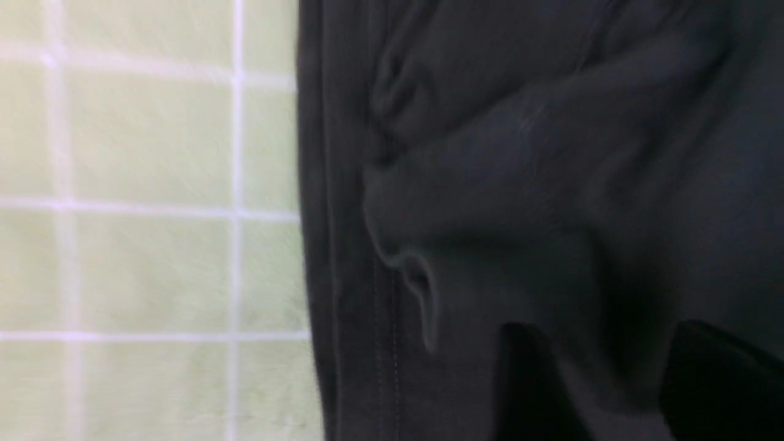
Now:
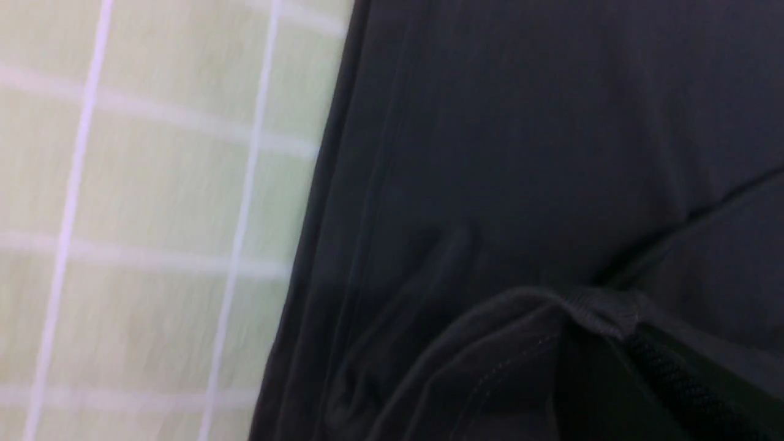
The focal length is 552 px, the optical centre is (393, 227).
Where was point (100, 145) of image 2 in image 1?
[76, 102]
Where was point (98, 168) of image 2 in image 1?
[77, 126]
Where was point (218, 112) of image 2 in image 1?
[193, 52]
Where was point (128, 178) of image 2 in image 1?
[109, 134]
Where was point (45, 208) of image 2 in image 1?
[33, 172]
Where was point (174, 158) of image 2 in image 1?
[153, 108]
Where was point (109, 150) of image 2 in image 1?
[86, 106]
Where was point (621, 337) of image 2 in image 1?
on the gripper
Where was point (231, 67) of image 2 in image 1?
out of view
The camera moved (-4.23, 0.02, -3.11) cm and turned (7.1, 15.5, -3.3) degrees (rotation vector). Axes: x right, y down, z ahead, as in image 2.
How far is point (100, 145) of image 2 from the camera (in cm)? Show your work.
In image 1: (76, 102)
Lens distortion: small
Without the rotation = (76, 102) rotated by (-7.1, -15.5, 3.3) degrees = (-145, 126)
Shift in x = -145 - 100 = -245 px
Pixels from centre = -145 - 393 = -538 px
Depth = (focal length * move right - pixels from centre * move ahead) / shift = (552 * (-4.23) - (-538) * (-3.11)) / (-245) = (-2334.96 - 1673.18) / (-245) = -4008.14 / (-245) = 16.4 cm
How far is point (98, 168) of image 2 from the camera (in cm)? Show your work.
In image 1: (77, 126)
Lens distortion: small
Without the rotation = (77, 126) rotated by (-7.1, -15.5, 3.3) degrees = (-148, 154)
Shift in x = -148 - 98 = -246 px
Pixels from centre = -148 - 393 = -541 px
Depth = (focal length * move right - pixels from centre * move ahead) / shift = (552 * (-4.23) - (-541) * (-3.11)) / (-246) = (-2334.96 - 1682.51) / (-246) = -4017.47 / (-246) = 16.3 cm
